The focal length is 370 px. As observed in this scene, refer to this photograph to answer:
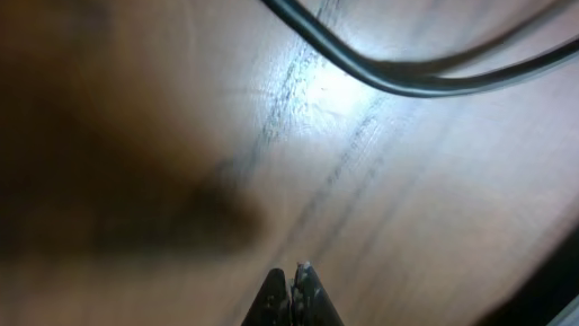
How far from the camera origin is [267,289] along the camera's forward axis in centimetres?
8.4

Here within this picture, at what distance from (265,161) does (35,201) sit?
0.048 meters

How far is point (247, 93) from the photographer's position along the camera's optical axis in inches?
2.98

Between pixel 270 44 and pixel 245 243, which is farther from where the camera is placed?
pixel 245 243

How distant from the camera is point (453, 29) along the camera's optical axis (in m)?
0.086

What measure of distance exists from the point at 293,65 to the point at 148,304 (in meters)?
0.074

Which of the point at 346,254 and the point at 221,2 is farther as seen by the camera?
the point at 346,254

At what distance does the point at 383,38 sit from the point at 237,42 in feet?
0.108

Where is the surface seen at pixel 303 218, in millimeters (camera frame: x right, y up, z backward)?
(4, -16, -102)

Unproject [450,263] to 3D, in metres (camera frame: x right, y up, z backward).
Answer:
(0.065, -0.041, -0.148)

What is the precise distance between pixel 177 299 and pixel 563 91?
5.19 inches

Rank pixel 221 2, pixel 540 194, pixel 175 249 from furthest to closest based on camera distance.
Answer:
pixel 540 194, pixel 175 249, pixel 221 2

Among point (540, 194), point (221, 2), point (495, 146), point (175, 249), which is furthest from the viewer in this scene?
point (540, 194)

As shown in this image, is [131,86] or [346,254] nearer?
[131,86]

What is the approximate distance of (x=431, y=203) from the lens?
121 millimetres

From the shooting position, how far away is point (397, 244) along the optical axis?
0.415ft

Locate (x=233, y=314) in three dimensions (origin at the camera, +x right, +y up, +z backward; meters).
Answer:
(-0.018, -0.048, -0.114)

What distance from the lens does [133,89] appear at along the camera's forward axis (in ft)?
0.221

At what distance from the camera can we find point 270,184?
0.299ft

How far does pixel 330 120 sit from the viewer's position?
0.087 metres

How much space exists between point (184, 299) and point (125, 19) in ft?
0.246

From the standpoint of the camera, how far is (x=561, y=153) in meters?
0.133

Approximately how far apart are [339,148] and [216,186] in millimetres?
32
